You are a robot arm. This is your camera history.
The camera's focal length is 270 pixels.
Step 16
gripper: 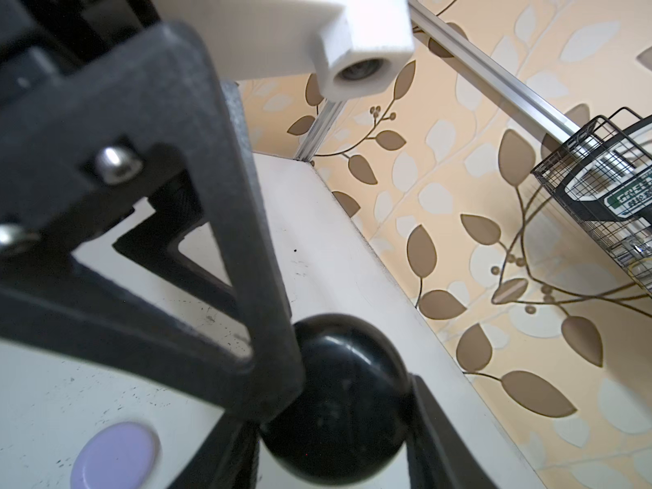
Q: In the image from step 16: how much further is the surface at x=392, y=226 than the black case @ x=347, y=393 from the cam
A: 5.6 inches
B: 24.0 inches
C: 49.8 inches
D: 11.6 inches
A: B: 24.0 inches
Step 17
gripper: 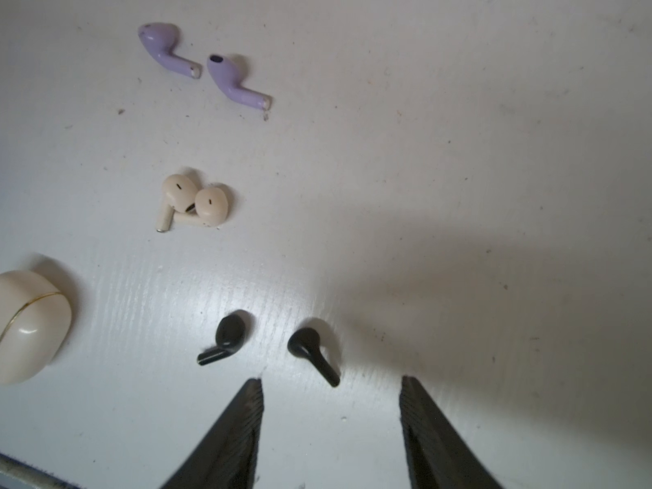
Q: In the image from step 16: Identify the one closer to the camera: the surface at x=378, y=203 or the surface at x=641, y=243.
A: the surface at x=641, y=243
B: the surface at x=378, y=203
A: A: the surface at x=641, y=243
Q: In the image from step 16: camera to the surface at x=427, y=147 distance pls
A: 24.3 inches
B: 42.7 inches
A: A: 24.3 inches
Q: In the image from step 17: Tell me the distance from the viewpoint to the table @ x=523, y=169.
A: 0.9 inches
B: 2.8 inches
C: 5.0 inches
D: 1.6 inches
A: C: 5.0 inches
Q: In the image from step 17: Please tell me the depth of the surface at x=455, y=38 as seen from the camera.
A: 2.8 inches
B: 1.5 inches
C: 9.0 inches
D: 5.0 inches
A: D: 5.0 inches
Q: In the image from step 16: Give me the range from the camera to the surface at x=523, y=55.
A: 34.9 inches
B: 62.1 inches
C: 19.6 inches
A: C: 19.6 inches
